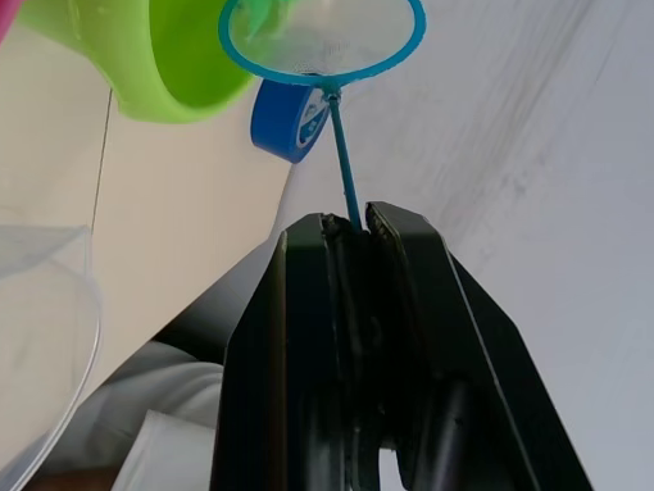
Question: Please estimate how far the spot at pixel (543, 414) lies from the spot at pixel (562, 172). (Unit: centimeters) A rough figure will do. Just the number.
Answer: 67

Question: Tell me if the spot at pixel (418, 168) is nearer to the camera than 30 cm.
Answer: no

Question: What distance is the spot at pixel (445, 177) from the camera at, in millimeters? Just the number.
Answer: 703

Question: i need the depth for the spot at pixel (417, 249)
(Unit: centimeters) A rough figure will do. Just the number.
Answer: 7

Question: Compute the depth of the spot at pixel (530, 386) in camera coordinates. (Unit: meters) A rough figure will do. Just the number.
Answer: 0.06

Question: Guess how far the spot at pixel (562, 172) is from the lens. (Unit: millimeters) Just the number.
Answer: 657

